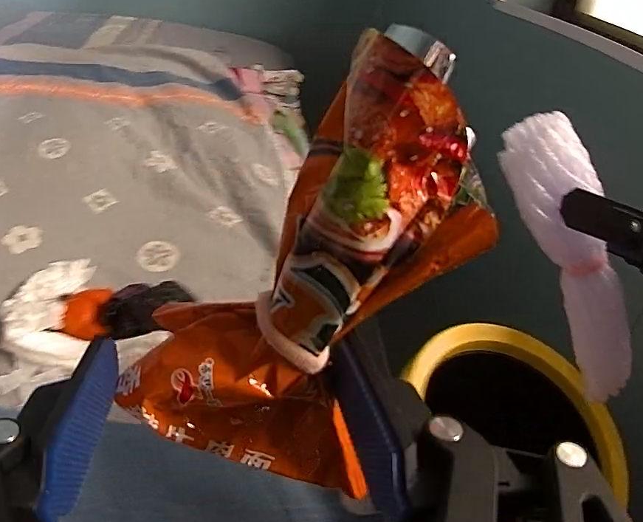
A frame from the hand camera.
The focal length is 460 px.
What's the range from the camera to the black scrap? -> 13.7 inches.
